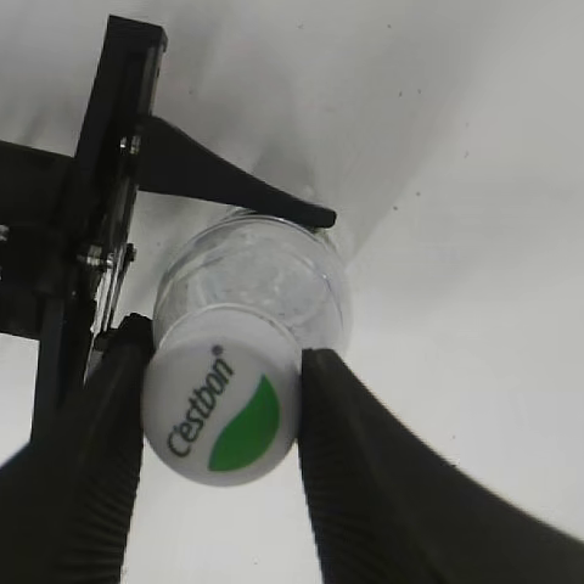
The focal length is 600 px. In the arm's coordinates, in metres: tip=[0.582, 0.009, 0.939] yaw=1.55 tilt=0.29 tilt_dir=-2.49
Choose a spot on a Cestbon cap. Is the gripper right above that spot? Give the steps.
Cestbon cap: at (219, 410)
Spot straight below the gripper: (223, 394)
Gap right in the image ≈ 0.001 m
Gap up in the image ≈ 0.002 m
Image right, in the arm's axes = (cos(yaw), sin(yaw)) = (cos(1.55), sin(1.55)) = (0.021, 1.000)
Image up, in the arm's axes = (-sin(yaw), cos(yaw)) = (-1.000, 0.021)
Move = gap right × image right + gap up × image up = 0.001 × (0.021, 1.000) + 0.002 × (-1.000, 0.021) = (-0.002, 0.001) m
Goal = tip + move = (0.582, 0.009) + (-0.002, 0.001) = (0.580, 0.010) m
Distance to move = √((-0.002)² + 0.001²) = 0.002 m
Lined up (within 0.02 m)? 0.002 < 0.02, so yes
